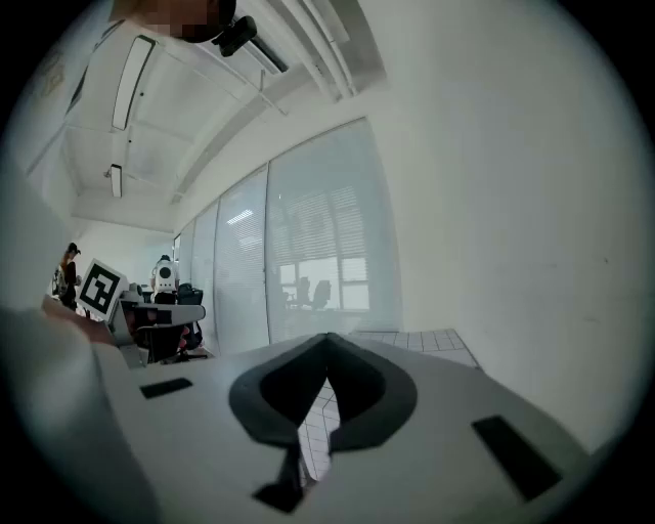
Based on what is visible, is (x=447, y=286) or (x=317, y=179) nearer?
(x=447, y=286)

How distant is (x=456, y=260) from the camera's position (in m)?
0.67

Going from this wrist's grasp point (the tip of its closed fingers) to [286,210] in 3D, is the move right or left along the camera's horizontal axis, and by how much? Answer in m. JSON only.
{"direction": "left", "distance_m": 0.331}

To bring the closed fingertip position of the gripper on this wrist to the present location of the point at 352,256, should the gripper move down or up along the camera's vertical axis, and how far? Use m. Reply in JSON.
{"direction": "up", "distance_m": 0.070}

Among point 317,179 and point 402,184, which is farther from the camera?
point 317,179

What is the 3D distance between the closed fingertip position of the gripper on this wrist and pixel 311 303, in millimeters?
997

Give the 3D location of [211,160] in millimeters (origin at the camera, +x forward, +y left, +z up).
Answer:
(2343, 2305, 1985)

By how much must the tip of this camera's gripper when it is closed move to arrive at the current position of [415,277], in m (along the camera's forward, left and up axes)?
(0.663, -0.489, -0.049)

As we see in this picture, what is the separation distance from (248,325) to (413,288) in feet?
4.85

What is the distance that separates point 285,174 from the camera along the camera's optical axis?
4.221 feet

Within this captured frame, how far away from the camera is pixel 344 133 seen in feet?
3.44

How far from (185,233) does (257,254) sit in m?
2.69

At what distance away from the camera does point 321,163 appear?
1115 millimetres

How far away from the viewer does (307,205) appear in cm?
113.8

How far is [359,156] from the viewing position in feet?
3.20

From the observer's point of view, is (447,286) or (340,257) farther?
(340,257)

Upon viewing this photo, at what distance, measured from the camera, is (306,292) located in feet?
3.57

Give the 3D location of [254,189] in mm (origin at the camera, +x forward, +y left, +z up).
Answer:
(1483, 772, 743)

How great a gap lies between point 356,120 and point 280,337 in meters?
1.91

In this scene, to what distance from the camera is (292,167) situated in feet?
4.12

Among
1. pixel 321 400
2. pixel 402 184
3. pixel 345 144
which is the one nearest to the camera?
pixel 321 400

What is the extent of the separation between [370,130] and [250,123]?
6.887 ft

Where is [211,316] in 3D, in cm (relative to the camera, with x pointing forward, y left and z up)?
(176.5, 158.7, -79.6)

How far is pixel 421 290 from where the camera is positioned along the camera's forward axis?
29.48 inches

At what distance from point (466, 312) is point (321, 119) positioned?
1867 mm

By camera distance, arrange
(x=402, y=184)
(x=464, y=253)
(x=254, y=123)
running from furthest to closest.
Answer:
(x=254, y=123)
(x=402, y=184)
(x=464, y=253)

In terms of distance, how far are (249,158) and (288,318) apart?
1.94m
